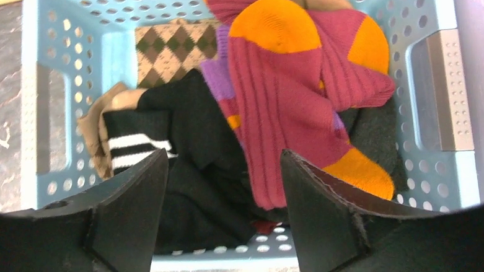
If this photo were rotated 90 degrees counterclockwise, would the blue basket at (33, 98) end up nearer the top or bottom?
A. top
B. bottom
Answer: B
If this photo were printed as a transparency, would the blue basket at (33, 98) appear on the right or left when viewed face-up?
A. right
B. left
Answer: B
